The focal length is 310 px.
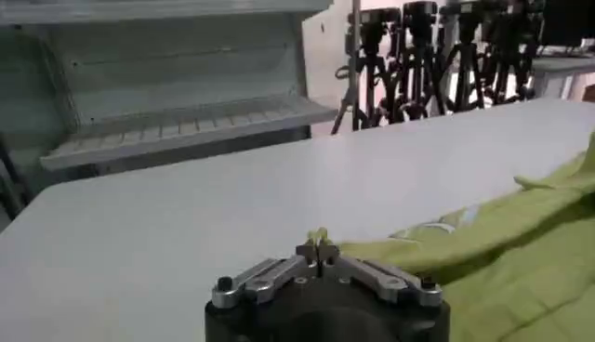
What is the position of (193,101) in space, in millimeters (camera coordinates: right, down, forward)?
(-411, -282, 1229)

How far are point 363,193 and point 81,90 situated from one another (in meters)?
1.135

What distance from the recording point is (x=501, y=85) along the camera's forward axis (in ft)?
5.058

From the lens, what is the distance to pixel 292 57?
131.3 centimetres

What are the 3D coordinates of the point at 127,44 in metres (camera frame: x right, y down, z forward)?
(-0.601, -0.456, 1.085)

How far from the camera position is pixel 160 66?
1.145 meters

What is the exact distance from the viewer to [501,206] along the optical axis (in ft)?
1.118

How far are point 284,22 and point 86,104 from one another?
2.677 feet

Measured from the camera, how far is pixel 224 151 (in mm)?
1304

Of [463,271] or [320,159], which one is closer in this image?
[463,271]

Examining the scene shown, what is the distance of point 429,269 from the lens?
9.87 inches

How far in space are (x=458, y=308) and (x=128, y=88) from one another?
4.065ft

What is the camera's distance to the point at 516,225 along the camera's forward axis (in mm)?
295

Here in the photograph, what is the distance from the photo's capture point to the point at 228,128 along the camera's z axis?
976 mm

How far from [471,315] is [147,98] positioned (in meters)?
1.232

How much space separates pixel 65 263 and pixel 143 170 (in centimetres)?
22.9

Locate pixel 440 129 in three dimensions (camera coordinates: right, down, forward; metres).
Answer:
(0.291, -0.085, 0.618)

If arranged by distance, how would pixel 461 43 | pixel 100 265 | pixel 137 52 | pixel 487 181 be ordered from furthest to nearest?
pixel 461 43, pixel 137 52, pixel 487 181, pixel 100 265

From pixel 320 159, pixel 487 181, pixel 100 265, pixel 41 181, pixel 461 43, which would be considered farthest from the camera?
pixel 461 43

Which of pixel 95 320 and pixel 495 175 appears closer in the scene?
pixel 95 320

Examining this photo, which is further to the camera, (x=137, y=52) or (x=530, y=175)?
(x=137, y=52)

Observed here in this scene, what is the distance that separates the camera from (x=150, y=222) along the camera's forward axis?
1.235 feet

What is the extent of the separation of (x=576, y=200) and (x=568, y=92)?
2.744 metres
